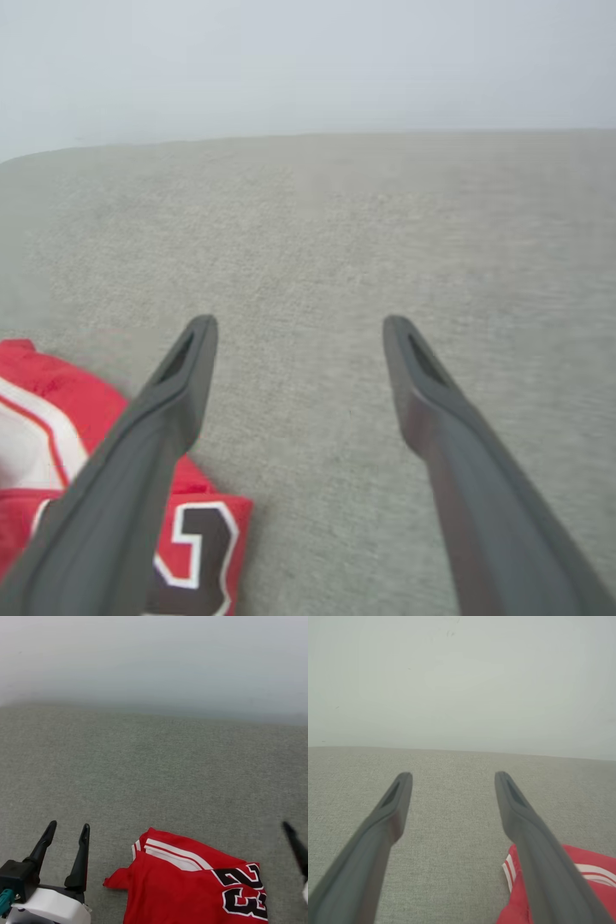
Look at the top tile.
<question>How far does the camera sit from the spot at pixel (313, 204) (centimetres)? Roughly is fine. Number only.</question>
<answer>31</answer>
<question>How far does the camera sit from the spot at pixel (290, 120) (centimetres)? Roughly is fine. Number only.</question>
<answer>57</answer>
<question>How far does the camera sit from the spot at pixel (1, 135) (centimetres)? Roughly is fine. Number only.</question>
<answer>82</answer>
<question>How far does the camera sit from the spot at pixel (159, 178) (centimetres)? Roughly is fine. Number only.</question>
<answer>39</answer>
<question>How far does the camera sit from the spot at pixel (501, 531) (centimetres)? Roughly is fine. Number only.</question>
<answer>6</answer>
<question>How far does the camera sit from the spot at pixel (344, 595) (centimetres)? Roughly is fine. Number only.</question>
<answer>15</answer>
